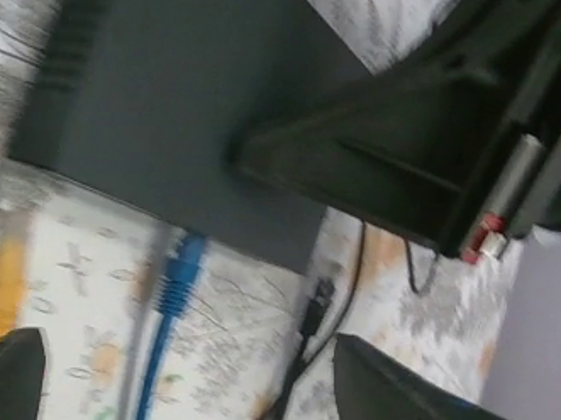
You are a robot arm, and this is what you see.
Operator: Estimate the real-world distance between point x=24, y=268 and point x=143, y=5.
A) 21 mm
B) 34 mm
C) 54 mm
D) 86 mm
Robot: D
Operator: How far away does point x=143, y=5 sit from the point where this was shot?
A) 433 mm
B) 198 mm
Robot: B
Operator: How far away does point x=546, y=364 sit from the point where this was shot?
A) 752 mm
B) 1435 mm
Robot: A
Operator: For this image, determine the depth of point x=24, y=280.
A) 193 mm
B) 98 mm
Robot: A
